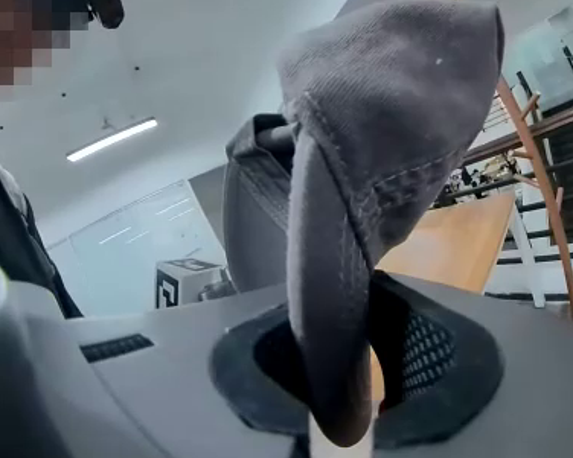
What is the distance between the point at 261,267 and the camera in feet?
0.534

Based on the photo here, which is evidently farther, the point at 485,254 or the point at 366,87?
the point at 485,254

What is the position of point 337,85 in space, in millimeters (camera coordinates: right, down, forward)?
(15, -49, 68)

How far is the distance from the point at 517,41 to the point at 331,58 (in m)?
6.698

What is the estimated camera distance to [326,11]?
1049 millimetres

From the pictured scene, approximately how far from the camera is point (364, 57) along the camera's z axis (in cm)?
6.7

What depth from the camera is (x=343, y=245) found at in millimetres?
78

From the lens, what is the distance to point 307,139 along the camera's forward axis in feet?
0.233

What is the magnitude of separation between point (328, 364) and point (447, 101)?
117 mm

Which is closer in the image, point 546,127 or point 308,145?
point 308,145

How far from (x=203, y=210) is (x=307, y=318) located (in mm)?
4053

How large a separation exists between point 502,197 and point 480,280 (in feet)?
1.673

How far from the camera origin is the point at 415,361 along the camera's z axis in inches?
3.05

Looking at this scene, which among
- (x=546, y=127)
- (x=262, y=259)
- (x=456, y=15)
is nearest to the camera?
(x=456, y=15)

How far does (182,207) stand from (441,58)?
4.107 m

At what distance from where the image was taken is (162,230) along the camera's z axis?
3.715m

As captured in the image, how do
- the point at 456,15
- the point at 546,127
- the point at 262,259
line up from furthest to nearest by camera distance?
the point at 546,127
the point at 262,259
the point at 456,15

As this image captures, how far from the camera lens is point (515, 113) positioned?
1.068 feet

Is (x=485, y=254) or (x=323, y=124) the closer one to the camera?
(x=323, y=124)

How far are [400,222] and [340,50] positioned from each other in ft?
0.252

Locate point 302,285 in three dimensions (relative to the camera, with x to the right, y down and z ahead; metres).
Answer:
(0.005, 0.019, 0.081)

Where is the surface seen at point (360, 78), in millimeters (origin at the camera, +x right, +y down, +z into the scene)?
(24, -53, 67)

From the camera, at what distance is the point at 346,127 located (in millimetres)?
71
